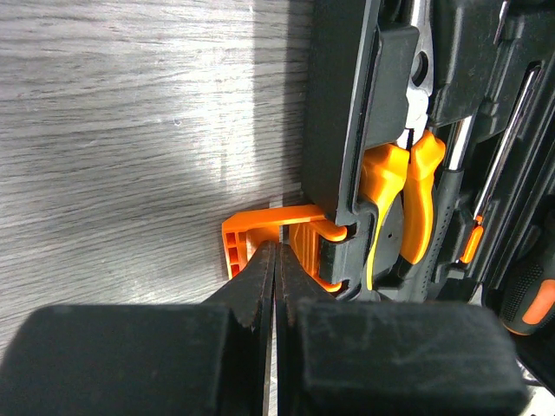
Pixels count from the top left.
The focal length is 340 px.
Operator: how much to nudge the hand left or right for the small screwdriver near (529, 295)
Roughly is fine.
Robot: Should be 7 in right.
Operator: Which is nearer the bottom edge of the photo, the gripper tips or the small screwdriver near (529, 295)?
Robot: The small screwdriver near (529, 295) is nearer the bottom of the photo than the gripper tips.
